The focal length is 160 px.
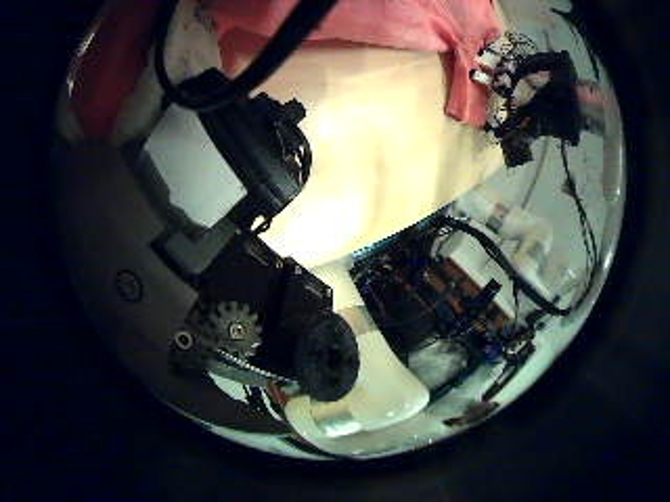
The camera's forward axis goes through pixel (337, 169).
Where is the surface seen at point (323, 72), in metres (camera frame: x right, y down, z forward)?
(-0.012, -0.084, 0.123)

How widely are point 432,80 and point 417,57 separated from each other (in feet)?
0.12

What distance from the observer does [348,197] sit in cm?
18.8

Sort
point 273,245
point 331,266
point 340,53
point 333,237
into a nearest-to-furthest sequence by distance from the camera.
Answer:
point 340,53, point 273,245, point 333,237, point 331,266

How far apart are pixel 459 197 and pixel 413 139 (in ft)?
1.10

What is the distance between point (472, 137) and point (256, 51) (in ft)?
1.20

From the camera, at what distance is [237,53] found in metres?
0.09

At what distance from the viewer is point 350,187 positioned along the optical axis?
0.18 m

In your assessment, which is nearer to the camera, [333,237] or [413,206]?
[333,237]

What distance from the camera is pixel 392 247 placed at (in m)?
0.37

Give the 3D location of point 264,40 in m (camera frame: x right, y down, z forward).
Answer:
(-0.057, -0.102, 0.095)

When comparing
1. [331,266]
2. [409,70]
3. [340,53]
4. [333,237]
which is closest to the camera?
[340,53]

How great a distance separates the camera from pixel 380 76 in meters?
0.14

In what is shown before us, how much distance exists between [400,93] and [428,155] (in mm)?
107

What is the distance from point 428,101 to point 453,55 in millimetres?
94

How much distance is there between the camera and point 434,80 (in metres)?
0.17

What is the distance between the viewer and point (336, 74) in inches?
5.03

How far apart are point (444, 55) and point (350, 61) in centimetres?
14.9

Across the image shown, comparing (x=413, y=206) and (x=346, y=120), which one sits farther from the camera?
(x=413, y=206)

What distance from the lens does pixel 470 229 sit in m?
0.33

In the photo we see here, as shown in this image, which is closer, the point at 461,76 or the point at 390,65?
the point at 390,65

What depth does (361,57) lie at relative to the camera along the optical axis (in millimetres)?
128

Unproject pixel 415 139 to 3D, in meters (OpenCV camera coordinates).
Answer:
(0.102, -0.040, 0.192)
